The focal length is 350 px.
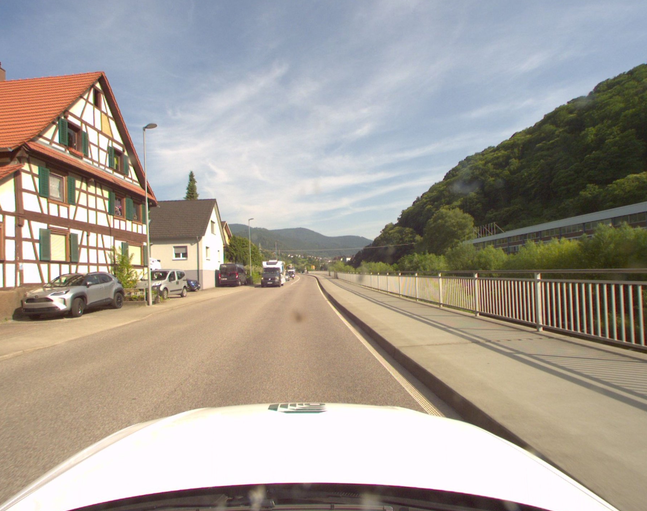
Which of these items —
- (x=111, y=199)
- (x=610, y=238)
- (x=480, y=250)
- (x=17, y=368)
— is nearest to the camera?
(x=17, y=368)

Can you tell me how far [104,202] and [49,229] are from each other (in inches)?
151

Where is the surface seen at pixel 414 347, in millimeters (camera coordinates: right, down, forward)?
(1542, 1599, 6216)

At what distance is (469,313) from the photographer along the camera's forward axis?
33.9 feet

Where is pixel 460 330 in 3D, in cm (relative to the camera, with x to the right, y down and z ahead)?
(286, 160, 767)

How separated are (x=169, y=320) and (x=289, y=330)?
15.6 feet

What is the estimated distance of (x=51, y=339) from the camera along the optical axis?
25.2 ft

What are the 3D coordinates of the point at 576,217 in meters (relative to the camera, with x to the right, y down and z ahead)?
(49.17, -7.14, 74.03)

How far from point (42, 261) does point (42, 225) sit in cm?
136

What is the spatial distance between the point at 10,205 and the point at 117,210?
617cm

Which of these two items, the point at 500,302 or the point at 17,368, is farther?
the point at 500,302

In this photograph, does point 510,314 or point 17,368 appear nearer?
point 17,368

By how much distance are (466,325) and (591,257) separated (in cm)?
4338

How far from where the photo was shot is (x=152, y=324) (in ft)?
33.5

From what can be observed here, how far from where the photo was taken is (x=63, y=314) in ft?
35.5

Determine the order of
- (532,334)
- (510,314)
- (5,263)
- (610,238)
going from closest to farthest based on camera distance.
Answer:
1. (532,334)
2. (510,314)
3. (5,263)
4. (610,238)

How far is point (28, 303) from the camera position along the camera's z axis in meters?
10.4

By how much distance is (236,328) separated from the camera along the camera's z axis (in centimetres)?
943

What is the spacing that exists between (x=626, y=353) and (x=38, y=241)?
667 inches

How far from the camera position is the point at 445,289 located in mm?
11599

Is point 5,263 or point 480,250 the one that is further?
point 480,250

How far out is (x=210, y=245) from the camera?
3412 centimetres

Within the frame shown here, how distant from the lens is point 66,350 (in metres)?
6.67
